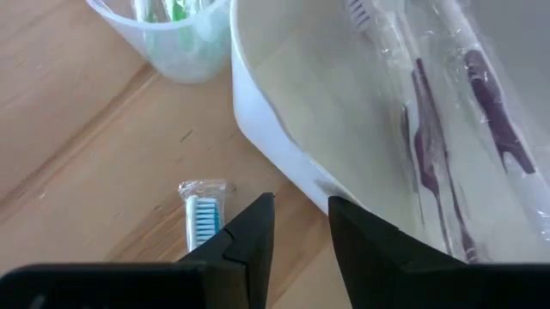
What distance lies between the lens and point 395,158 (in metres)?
0.168

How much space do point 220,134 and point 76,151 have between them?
2.92 inches

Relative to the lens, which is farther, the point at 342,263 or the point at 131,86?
the point at 131,86

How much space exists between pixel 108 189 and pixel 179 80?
0.226ft

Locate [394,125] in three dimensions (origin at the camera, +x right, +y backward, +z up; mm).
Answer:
(71, -170, 19)

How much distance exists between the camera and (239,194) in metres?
0.157

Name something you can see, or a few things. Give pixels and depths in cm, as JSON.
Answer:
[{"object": "wrapped blue-bristled toothbrush", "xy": [202, 214], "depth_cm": 14.4}]

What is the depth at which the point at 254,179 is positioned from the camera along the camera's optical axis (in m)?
0.159

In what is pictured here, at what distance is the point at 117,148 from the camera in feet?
0.482

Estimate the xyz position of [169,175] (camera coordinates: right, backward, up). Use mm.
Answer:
(-59, -151, -10)

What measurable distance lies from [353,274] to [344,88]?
116mm

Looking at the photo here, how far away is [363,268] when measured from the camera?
7.6 cm

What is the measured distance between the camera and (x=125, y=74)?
5.89 inches

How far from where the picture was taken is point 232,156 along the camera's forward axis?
0.516ft

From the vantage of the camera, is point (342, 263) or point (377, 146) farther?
point (377, 146)

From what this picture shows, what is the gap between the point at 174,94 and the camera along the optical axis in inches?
6.04

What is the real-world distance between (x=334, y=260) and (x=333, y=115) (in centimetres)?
8.6
